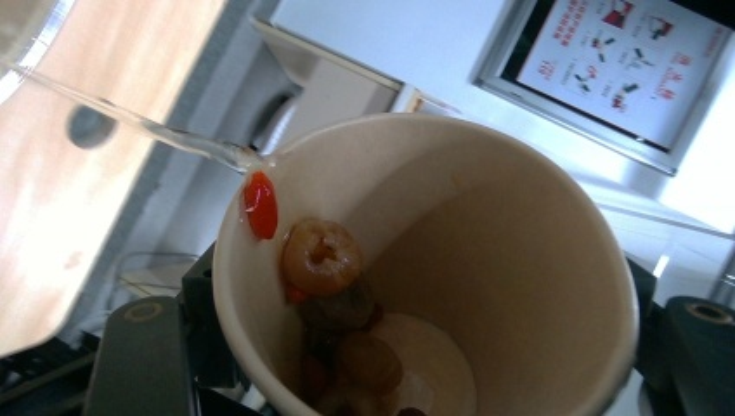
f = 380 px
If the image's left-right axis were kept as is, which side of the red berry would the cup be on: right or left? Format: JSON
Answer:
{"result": "right"}
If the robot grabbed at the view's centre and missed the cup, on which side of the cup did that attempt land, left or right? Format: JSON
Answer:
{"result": "left"}
